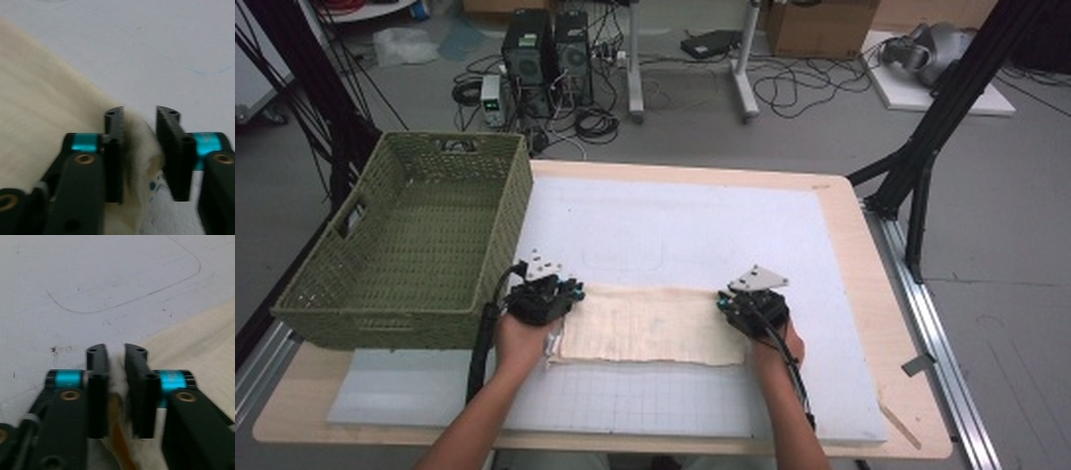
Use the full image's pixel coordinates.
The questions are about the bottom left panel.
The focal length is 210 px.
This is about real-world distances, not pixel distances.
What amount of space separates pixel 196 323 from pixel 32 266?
0.452 ft

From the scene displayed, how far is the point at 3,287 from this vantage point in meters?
0.15

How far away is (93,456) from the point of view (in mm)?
82

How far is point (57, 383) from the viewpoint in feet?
0.26

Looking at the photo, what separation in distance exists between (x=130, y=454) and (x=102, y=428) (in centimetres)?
1.7

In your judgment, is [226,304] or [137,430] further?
[226,304]

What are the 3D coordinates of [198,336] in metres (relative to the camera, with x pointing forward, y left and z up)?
(0.153, -0.055, 0.011)

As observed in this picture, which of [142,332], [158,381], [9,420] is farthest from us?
[142,332]

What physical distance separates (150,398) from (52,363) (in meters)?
0.07

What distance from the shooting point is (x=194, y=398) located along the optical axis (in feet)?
0.23

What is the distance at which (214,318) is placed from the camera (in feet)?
0.54

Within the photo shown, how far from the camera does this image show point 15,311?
0.14 m

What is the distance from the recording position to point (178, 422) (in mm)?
64

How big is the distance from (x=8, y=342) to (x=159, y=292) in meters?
0.12

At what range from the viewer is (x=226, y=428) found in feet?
0.19

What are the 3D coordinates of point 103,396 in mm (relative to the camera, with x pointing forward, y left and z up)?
(77, 5, -16)
